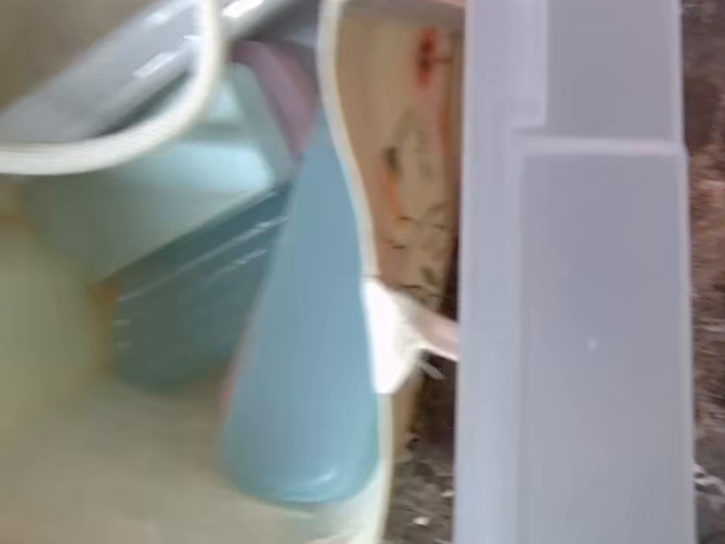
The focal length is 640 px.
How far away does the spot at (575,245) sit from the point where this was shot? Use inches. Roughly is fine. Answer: 3 inches
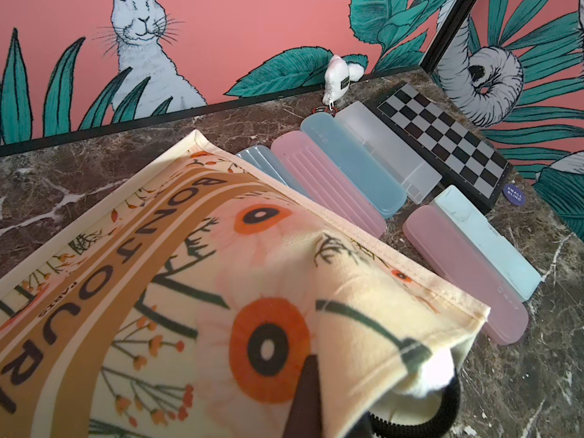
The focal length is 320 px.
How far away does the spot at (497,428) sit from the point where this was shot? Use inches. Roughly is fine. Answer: 15 inches
